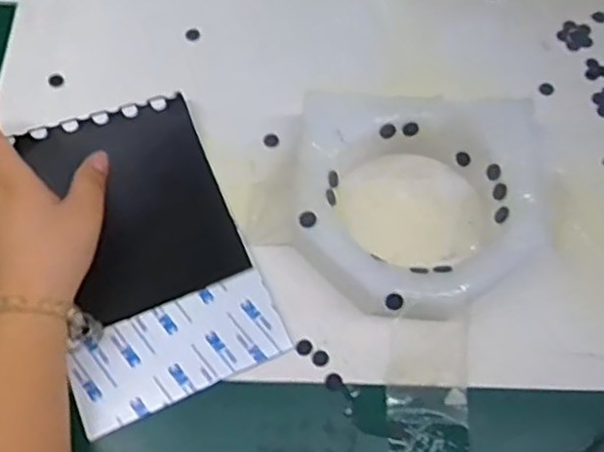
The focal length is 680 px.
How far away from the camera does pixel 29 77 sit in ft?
1.554

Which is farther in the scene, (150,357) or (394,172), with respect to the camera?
(394,172)

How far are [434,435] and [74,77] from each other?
13.35 inches

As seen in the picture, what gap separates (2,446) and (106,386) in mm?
67

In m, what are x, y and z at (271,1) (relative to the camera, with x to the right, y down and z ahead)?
(-0.023, -0.171, 0.516)

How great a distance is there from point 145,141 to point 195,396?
6.61 inches

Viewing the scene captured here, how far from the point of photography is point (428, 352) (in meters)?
0.392

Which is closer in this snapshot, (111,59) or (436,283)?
(436,283)

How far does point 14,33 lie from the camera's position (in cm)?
49.1

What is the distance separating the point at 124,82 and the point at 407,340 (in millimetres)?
267

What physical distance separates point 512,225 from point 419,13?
0.207 metres

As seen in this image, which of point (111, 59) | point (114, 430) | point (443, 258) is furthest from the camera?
point (111, 59)

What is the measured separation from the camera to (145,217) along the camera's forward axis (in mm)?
444

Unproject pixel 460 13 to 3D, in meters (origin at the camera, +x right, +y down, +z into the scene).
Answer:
(0.121, -0.164, 0.522)

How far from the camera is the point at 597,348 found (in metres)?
0.407

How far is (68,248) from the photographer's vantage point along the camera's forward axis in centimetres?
37.8

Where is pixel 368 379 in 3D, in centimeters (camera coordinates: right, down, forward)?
(3.8, 8.9, 39.2)

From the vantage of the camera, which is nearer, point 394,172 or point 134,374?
point 134,374

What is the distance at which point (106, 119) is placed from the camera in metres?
0.438

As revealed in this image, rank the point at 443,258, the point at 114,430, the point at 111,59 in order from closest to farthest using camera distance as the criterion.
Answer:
1. the point at 114,430
2. the point at 443,258
3. the point at 111,59

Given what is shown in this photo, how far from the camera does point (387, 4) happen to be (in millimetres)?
524

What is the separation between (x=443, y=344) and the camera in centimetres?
39.1

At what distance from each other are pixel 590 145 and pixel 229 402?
0.292 meters
